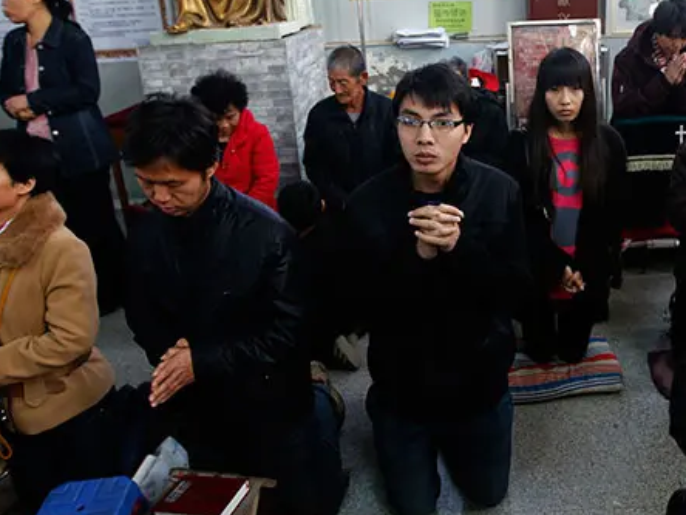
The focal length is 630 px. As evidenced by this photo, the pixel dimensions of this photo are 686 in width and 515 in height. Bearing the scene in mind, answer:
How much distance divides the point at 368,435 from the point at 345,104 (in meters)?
1.72

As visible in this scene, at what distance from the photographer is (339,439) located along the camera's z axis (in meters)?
2.72

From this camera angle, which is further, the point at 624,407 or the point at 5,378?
the point at 624,407

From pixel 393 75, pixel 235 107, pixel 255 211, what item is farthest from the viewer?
pixel 393 75

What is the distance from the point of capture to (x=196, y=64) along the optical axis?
428 centimetres

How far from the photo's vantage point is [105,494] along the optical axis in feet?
7.05

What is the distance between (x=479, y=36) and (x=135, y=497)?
480cm

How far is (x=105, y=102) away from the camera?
6186 mm

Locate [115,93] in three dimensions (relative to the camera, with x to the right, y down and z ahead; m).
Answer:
(-2.09, -1.56, 6.14)

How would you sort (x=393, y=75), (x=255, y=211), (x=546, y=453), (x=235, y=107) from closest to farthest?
(x=255, y=211)
(x=546, y=453)
(x=235, y=107)
(x=393, y=75)

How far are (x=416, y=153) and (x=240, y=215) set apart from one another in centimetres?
60

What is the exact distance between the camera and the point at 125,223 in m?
5.04

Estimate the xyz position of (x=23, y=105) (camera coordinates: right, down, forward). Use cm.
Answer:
(-168, -84, 362)

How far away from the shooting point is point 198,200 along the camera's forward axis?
2.03 m

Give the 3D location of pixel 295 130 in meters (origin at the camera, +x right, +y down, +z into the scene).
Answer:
(-0.30, -0.88, 4.30)

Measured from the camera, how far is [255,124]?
356cm

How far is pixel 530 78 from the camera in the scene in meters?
4.20

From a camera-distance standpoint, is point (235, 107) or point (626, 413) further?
point (235, 107)

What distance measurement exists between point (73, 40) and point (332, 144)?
1.53m

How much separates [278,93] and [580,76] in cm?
230

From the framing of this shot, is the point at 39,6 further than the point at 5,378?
Yes

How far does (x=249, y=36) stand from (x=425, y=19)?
82.1 inches

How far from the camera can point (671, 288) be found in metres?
3.65
